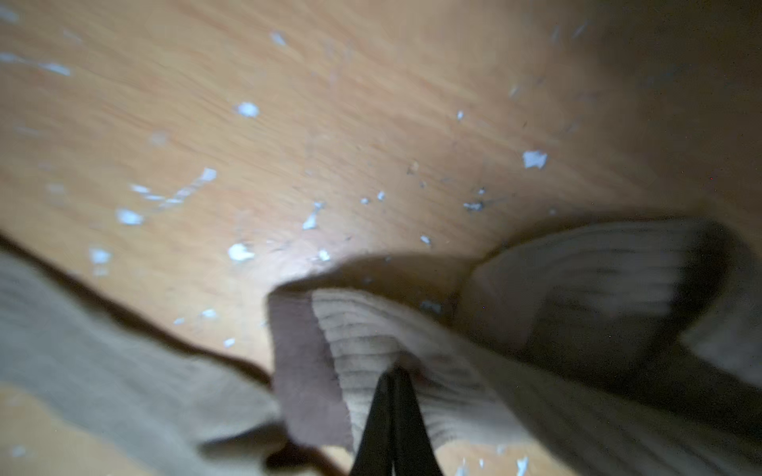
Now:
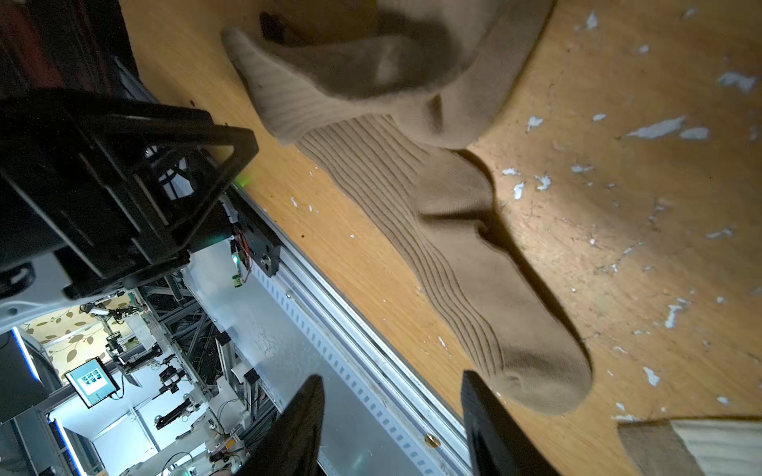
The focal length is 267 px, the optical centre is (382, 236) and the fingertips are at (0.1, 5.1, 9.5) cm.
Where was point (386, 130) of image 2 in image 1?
[127, 347]
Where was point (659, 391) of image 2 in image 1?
out of view
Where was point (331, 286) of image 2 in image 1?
out of view
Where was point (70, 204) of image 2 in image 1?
out of view
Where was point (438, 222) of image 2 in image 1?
[221, 455]
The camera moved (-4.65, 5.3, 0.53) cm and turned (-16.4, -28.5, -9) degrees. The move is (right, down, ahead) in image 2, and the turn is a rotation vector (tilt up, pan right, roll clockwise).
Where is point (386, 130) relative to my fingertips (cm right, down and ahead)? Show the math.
Same point in image 1: (127, 347)
Lens distortion: small, but non-square pixels can throw off triangulation
Estimated depth ≈ 16.5 cm
Right of the camera ≈ 0.3 cm
Down from the camera ≈ -6.1 cm
From the fingertips = (right, down, depth) - fingertips = (0.3, -6.1, 16.5) - (0.1, 5.1, 9.5) = (0.2, -11.2, 7.0) cm
Would closing now pinch that exact spot? no
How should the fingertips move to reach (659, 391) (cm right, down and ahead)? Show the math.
Same point in image 1: out of view, so can't triangulate
Estimated depth ≈ 12.9 cm
Right of the camera ≈ 13.5 cm
Down from the camera ≈ 7.0 cm
From the fingertips = (right, down, depth) - fingertips = (13.5, 7.0, 12.9) - (0.1, 5.1, 9.5) = (13.4, 1.9, 3.4) cm
Would closing now pinch that exact spot? no
